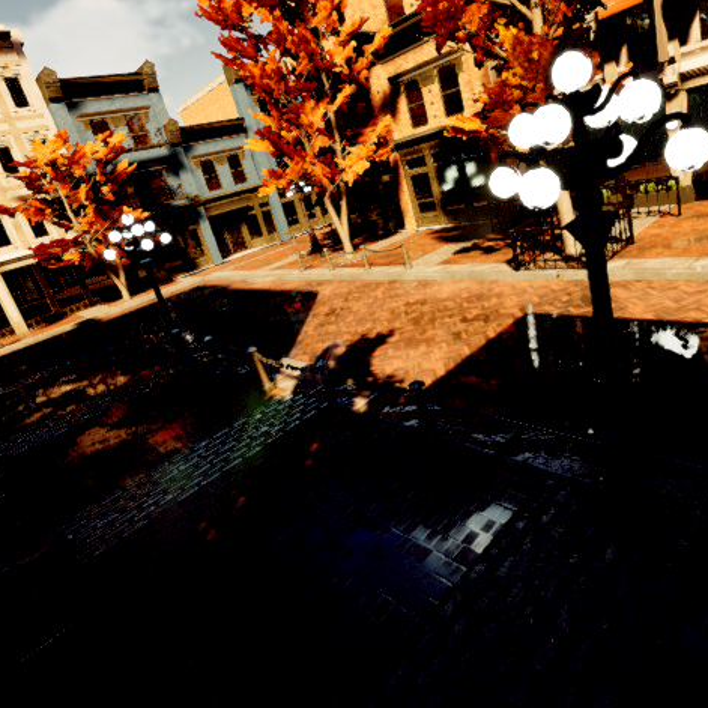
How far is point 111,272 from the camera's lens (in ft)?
80.6

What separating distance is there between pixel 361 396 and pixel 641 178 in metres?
12.6

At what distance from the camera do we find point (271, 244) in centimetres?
3177

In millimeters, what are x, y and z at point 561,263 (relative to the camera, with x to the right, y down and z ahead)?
(4926, -2148, 11016)

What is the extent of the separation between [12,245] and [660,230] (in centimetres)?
2726

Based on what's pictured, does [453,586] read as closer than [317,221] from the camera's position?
Yes

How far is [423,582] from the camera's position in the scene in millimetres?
4242

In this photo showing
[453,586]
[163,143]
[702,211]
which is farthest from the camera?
[163,143]

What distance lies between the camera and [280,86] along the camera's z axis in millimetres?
15369

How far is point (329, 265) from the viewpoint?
17.8 metres

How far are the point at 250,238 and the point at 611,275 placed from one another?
26.0 m

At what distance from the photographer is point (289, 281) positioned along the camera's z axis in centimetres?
1889

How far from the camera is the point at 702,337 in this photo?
6650 millimetres

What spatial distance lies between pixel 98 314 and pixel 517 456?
22781 millimetres

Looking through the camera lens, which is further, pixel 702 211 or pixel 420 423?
pixel 702 211

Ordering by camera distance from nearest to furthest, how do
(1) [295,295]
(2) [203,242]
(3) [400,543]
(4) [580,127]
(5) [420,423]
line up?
(4) [580,127]
(3) [400,543]
(5) [420,423]
(1) [295,295]
(2) [203,242]

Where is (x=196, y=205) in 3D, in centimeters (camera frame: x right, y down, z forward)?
(-925, -883, 2814)

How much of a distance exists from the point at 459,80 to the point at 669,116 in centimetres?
1670

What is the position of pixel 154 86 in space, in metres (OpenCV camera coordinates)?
(-10.95, -14.73, 25.77)

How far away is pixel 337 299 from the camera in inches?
561

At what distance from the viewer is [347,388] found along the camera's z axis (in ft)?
26.6

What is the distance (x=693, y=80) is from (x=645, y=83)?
43.8 feet

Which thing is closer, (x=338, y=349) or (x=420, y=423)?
(x=420, y=423)
